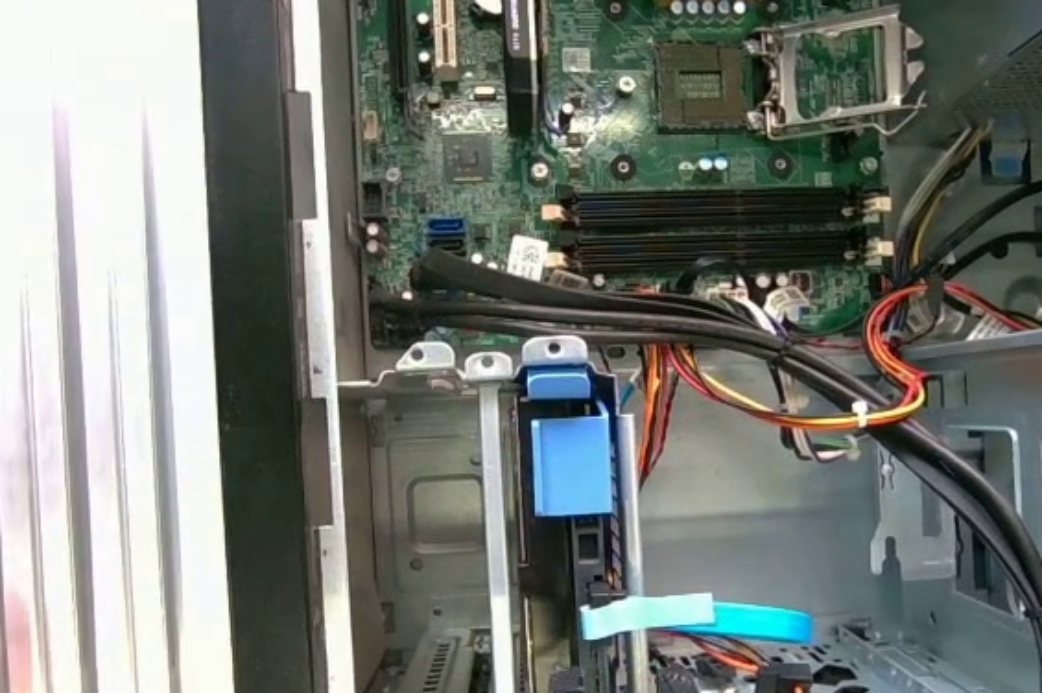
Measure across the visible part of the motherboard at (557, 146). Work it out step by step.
True size: about 24.3 cm
Endpoints: (360, 146), (878, 146)
Apparent size = 878 - 360 = 518 px
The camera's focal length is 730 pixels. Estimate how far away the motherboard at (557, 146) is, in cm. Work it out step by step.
Depth = focal length * true size / apparent size = 730 * 24.3 / 518 = 34.2 cm
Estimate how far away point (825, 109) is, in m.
0.34
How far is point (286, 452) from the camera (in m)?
0.17
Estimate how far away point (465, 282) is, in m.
0.27
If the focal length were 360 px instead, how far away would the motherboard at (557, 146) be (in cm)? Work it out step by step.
Depth = focal length * true size / apparent size = 360 * 24.3 / 518 = 16.9 cm
